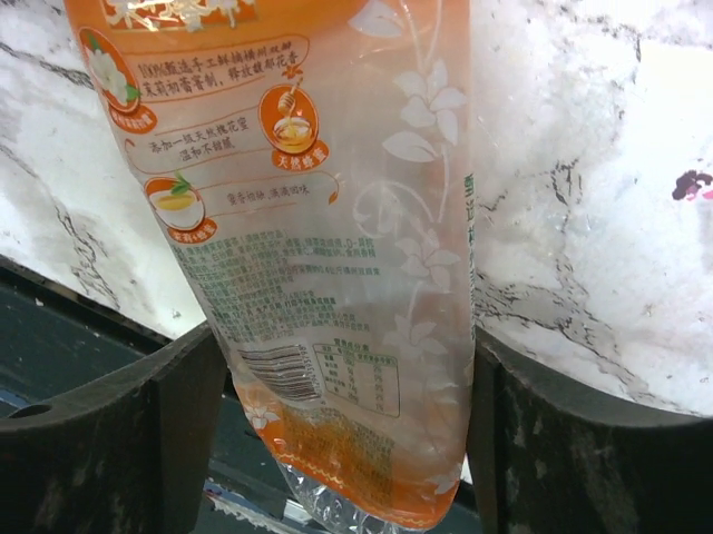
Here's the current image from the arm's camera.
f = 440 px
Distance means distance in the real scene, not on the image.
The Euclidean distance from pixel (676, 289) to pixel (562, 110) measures 6.9 cm.
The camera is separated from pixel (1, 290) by 17.0 cm.
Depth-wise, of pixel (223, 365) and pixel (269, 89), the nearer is pixel (269, 89).
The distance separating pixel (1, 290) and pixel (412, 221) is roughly 17.2 cm.
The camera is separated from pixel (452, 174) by 9.0 cm.
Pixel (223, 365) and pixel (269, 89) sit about 8.5 cm from each other.
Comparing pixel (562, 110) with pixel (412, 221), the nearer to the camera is pixel (412, 221).
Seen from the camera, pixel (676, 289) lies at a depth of 13.5 cm.
